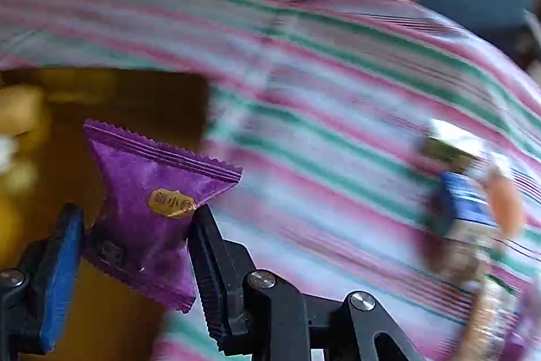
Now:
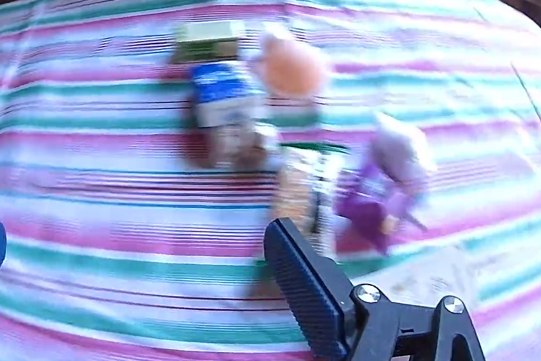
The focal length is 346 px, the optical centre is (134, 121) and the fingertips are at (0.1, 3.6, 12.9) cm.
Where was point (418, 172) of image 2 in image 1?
out of view
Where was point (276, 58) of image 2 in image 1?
[499, 192]
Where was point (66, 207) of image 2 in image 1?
[317, 268]
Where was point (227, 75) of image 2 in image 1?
[474, 196]
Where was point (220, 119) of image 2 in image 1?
[462, 236]
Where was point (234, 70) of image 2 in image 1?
[476, 192]
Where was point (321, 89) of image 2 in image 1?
[514, 233]
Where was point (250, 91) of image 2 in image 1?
[488, 221]
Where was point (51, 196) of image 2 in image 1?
[301, 249]
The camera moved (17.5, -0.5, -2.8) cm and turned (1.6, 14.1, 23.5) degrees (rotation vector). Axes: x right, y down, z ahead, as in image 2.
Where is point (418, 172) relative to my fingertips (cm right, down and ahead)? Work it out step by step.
In image 1: out of view, so can't triangulate
Depth ≈ 20.2 cm
Right of the camera ≈ 22.5 cm
Down from the camera ≈ 4.0 cm
From the fingertips = (right, down, depth) − fingertips = (22.5, 4.0, 20.2) − (0.1, 3.6, 12.9) = (22.4, 0.4, 7.3) cm
If I closed now, would that point be between the fingertips? no
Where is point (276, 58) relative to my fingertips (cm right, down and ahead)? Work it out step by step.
In image 1: (499, 192)
Lens distortion: too large to triangulate
Depth ≈ 29.8 cm
Right of the camera ≈ 13.2 cm
Down from the camera ≈ -5.9 cm
From the fingertips = (right, down, depth) − fingertips = (13.2, -5.9, 29.8) − (0.1, 3.6, 12.9) = (13.1, -9.5, 16.9) cm
If I closed now, would that point be between the fingertips? no
